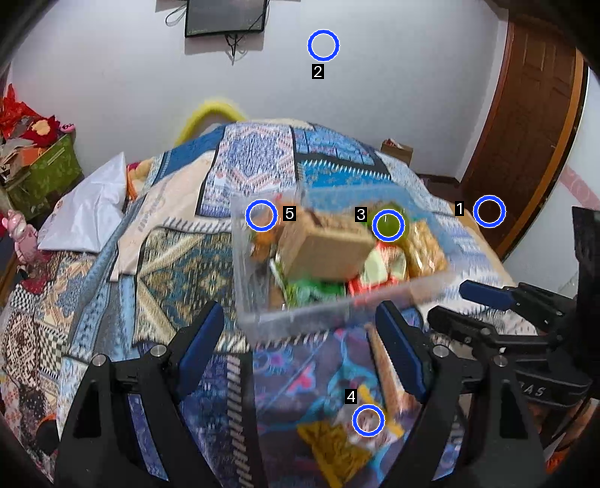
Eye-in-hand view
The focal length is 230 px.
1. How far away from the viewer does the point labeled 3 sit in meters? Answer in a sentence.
That's 0.239 meters.
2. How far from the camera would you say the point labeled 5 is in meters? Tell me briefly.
Roughly 0.248 meters from the viewpoint.
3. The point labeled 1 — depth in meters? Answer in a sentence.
It's 1.486 meters away.
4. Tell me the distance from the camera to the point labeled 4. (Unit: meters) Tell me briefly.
Somewhere near 0.142 meters.
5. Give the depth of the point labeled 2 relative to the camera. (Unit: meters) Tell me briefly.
0.905 meters, roughly.
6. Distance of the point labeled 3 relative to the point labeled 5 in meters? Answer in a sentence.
The distance is about 0.139 meters.
